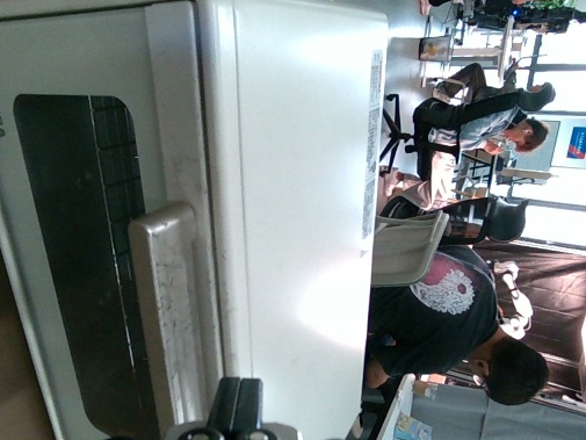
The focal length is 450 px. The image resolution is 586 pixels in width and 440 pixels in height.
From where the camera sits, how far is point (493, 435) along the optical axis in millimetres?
2270

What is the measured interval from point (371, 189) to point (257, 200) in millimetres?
160

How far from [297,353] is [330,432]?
13.3 centimetres

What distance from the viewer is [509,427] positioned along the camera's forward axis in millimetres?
2238

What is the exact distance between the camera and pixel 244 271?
0.644 ft

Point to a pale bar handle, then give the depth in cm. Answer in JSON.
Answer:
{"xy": [172, 311], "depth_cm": 17.9}

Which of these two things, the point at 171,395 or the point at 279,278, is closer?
the point at 171,395

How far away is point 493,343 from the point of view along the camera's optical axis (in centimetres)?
151.5

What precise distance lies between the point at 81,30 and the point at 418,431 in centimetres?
227.2

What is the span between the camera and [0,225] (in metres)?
0.26

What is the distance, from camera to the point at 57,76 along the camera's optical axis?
20.3 cm

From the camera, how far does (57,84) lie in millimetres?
204

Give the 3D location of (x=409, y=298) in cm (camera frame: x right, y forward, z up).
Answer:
(37.6, 145.8, -25.8)

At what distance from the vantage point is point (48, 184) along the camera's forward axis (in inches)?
10.23

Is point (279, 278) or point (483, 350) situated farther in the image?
point (483, 350)

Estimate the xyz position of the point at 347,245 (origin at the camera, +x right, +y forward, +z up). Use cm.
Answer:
(3.7, 31.0, -1.8)

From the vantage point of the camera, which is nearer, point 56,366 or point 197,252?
point 197,252

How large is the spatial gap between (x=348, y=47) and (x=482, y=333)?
144.5 cm
